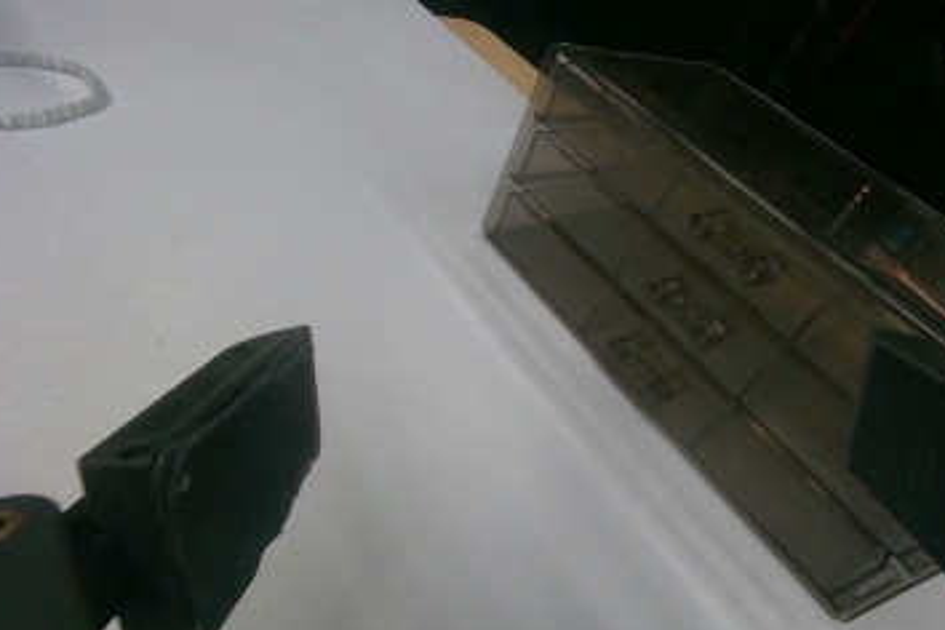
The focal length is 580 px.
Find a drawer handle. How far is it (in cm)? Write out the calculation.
Position in the image: (708, 222)
Opposite edges: (699, 214), (774, 278)
Span in pixels = sqrt((774 - 699)^2 + (278 - 214)^2) = 99 px
True span: about 3.6 cm
Depth = focal length * true span / span in pixels = 580 * 3.6 / 99 = 21.1 cm
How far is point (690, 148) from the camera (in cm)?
21.2
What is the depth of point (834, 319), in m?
0.191
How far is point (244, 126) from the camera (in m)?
0.309
